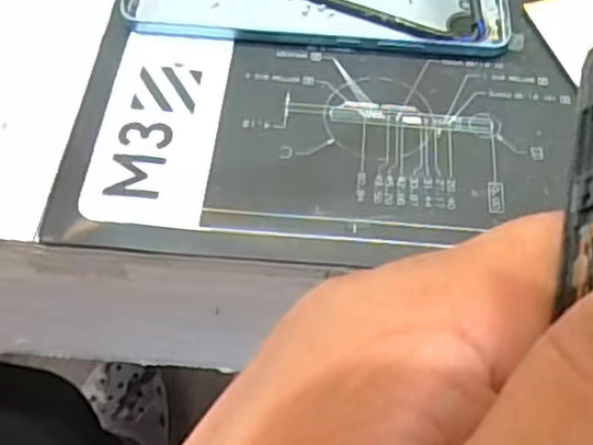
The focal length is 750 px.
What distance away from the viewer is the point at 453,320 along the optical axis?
84 mm

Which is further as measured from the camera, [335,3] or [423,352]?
[335,3]

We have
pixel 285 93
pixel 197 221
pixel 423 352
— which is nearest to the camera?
pixel 423 352

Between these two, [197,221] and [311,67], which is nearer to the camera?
[197,221]

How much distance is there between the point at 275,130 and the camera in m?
0.292

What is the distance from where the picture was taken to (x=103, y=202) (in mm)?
272

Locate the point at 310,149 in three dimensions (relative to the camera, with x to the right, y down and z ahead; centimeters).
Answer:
(0.6, -2.8, 28.9)

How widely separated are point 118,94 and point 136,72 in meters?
0.013

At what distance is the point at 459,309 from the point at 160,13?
0.878 ft

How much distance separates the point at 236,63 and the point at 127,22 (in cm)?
5.0

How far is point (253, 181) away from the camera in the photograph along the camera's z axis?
281mm

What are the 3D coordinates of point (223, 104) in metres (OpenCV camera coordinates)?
(-0.029, -0.047, 0.299)

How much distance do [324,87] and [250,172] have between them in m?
0.050

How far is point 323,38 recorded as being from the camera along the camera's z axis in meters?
0.314

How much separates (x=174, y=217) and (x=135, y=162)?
28mm

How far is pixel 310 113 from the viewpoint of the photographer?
29.6 cm

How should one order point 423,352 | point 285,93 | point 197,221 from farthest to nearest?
1. point 285,93
2. point 197,221
3. point 423,352

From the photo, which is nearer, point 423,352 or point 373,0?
point 423,352

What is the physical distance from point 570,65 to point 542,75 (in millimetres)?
13

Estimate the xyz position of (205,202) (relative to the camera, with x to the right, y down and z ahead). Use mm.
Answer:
(-33, -8, 275)

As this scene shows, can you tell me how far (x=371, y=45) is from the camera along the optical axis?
311 millimetres

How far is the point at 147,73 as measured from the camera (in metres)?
0.305

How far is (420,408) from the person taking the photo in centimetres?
7.5
